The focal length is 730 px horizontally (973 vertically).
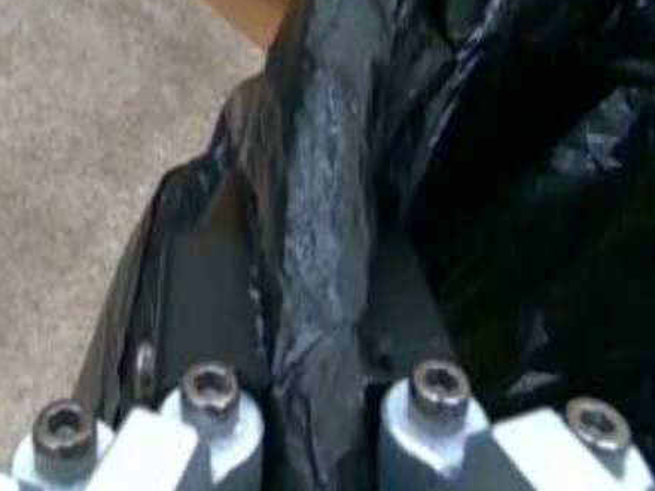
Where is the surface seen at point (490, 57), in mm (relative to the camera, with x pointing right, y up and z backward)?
(33, 30, -160)

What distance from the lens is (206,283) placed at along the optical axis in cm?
11.1

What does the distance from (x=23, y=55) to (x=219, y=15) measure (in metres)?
0.20

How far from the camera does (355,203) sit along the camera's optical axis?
4.34 inches

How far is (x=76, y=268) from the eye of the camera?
1.536 ft

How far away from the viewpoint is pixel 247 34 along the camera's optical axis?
679 mm

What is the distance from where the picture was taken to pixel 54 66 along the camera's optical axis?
1.804ft

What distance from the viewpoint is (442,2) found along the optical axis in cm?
14.7

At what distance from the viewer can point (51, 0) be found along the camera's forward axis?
0.59 meters

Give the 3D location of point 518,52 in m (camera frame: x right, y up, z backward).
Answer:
(0.041, 0.032, -0.168)

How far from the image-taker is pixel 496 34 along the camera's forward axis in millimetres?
157

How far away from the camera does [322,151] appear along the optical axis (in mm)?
111

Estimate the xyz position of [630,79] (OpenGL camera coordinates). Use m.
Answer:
(0.074, 0.031, -0.193)
